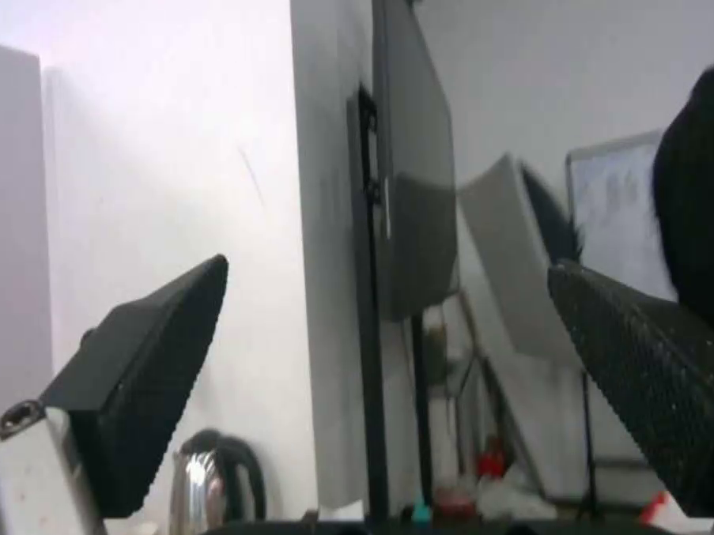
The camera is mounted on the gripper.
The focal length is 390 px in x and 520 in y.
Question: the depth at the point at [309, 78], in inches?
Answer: 35.0

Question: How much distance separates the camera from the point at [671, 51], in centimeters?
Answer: 248.5

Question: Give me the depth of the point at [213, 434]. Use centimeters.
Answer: 81.6

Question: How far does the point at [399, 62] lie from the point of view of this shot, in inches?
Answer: 31.0

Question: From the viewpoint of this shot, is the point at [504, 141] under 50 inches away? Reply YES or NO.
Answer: NO

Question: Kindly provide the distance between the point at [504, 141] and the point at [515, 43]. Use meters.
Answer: 0.546

